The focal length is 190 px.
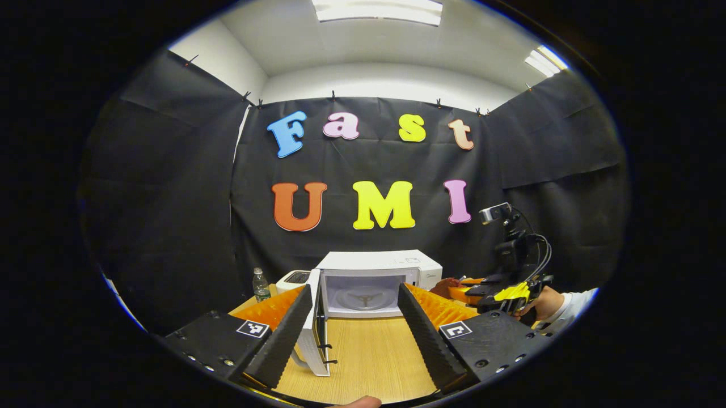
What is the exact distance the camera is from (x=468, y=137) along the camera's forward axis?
1053 mm

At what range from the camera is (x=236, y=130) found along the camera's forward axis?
887mm

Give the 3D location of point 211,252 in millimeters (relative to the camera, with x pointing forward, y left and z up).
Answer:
(713, 807, -284)

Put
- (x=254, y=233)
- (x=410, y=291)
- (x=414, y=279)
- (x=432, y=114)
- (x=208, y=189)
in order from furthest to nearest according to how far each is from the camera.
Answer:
(x=432, y=114) → (x=254, y=233) → (x=208, y=189) → (x=414, y=279) → (x=410, y=291)

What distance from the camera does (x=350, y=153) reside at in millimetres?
1025

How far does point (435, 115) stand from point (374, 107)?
455 millimetres

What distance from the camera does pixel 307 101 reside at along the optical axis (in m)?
1.071

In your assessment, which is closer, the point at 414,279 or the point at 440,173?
the point at 414,279

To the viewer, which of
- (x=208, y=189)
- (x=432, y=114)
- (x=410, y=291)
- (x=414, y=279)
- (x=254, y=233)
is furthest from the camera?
(x=432, y=114)

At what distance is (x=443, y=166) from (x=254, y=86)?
1976mm

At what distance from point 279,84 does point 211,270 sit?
179.0 centimetres

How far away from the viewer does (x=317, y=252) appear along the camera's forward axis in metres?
0.937

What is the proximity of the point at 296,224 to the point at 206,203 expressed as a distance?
55.0cm

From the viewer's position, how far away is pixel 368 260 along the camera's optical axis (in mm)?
623

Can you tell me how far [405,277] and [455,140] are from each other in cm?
106.5

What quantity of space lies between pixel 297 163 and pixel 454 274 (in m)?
1.216

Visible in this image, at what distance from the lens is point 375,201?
0.988 metres

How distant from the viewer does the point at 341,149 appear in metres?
1.026

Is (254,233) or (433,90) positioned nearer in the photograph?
(254,233)

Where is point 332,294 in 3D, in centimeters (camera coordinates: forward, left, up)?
(52.1, 8.9, -32.4)

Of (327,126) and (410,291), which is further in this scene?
(327,126)

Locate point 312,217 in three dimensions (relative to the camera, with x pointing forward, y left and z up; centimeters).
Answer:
(96.3, 25.5, -6.6)

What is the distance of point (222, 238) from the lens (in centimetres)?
80.9
